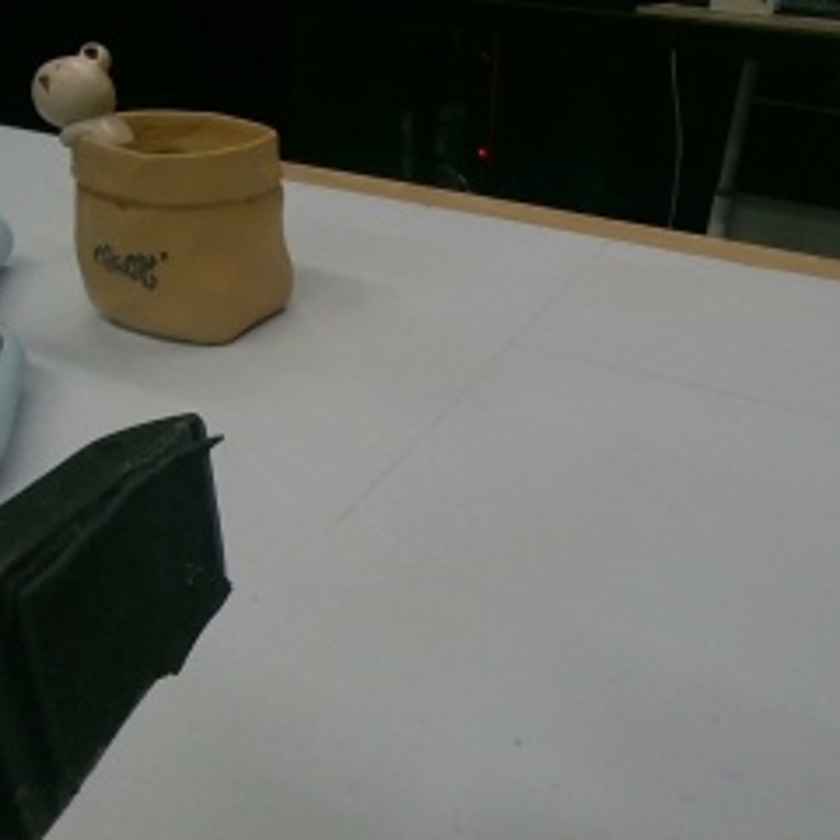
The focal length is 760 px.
Find the true width of the pot. In centimetres, please. Answer in JSON.
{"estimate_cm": 7.9}
Where along the depth axis is the pot, counting from the camera (centimetres)? Answer in JSON.
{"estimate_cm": 27.7}
